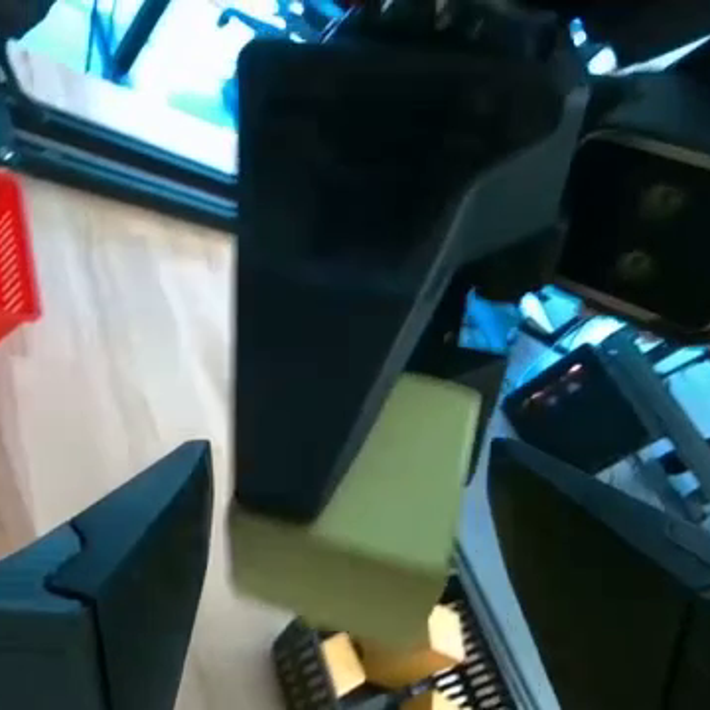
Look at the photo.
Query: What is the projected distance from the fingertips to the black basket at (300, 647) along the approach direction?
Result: The black basket at (300, 647) is 176 mm ahead.
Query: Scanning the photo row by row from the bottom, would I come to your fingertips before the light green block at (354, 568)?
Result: No.
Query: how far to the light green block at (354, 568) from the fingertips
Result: About 17 mm.
